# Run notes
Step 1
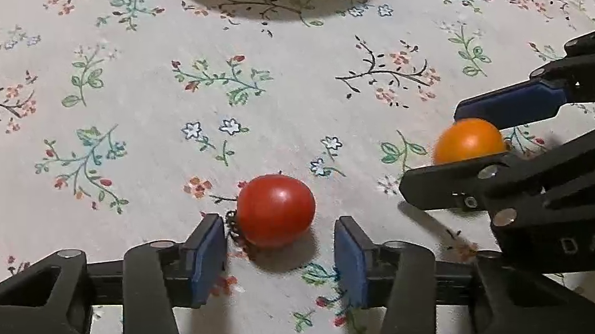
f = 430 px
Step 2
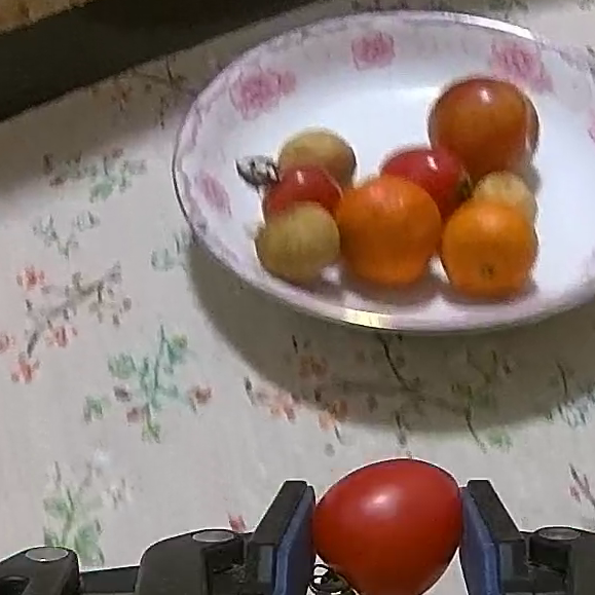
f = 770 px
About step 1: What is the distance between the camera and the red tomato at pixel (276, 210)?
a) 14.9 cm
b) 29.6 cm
a
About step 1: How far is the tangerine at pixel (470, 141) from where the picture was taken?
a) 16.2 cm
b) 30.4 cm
a
